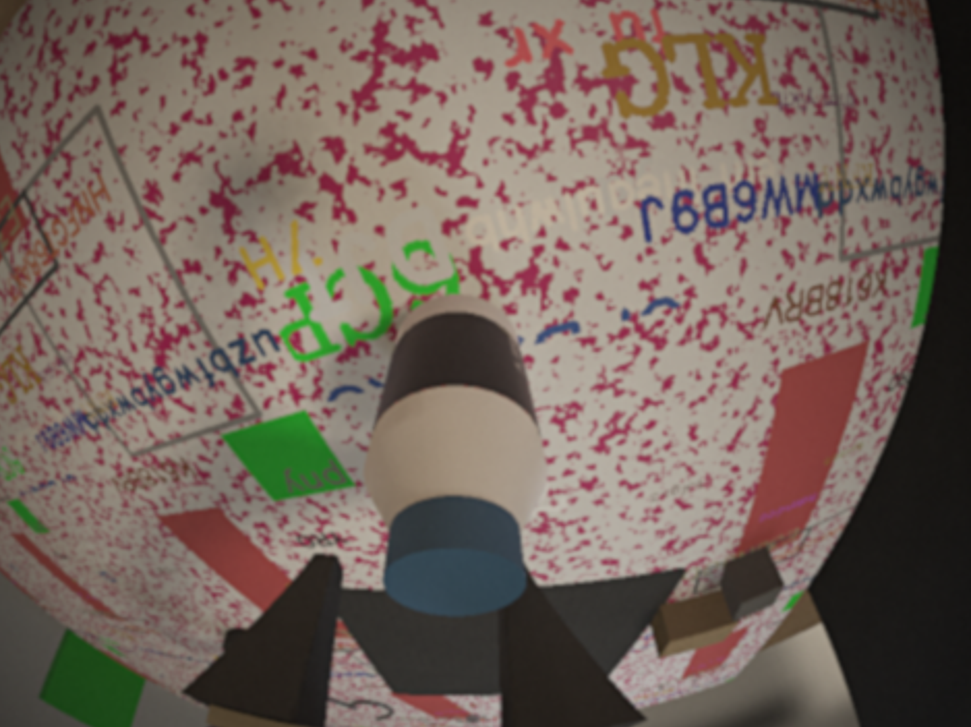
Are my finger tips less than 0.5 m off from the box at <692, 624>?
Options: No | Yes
Yes
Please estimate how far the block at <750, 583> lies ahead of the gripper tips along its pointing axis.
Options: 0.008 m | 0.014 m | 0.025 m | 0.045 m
0.045 m
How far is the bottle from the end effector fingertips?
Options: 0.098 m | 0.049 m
0.049 m
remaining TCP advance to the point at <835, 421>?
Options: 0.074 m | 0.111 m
0.074 m
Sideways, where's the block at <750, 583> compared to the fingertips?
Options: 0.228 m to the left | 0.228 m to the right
0.228 m to the right
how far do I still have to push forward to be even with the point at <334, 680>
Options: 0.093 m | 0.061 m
0.061 m
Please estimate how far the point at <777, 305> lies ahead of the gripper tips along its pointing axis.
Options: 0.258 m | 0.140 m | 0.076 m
0.076 m
